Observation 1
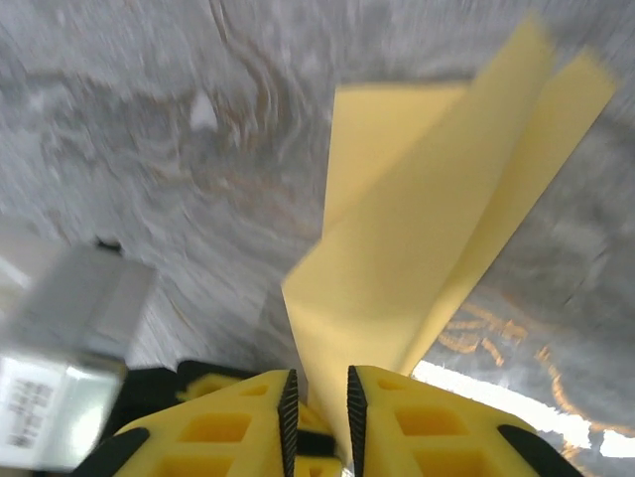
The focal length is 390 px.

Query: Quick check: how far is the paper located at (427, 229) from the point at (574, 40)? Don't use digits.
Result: six centimetres
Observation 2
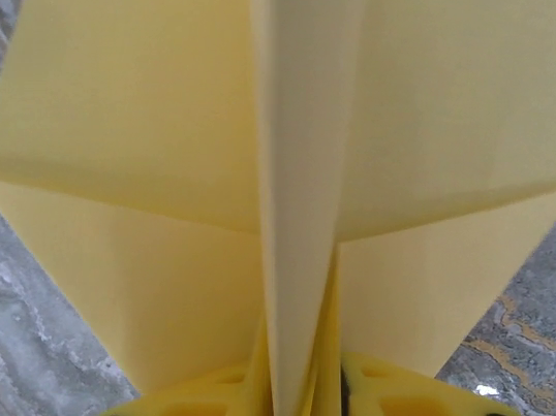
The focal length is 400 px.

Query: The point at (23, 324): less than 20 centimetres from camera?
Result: yes
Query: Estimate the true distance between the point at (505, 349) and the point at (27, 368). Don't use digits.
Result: twelve centimetres
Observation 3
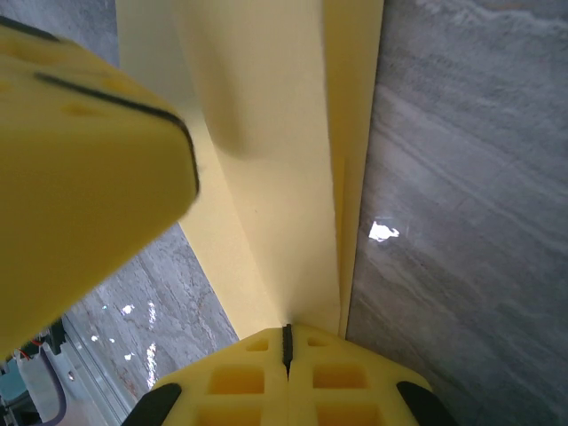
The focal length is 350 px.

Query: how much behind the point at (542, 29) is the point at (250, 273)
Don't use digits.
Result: five centimetres
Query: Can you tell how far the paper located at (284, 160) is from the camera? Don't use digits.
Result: eight centimetres
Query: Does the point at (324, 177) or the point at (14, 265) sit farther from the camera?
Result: the point at (324, 177)
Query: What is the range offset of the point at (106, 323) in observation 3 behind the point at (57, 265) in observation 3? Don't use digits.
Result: seventeen centimetres
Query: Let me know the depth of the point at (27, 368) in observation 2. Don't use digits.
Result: eleven centimetres
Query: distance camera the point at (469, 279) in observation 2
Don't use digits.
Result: eight centimetres
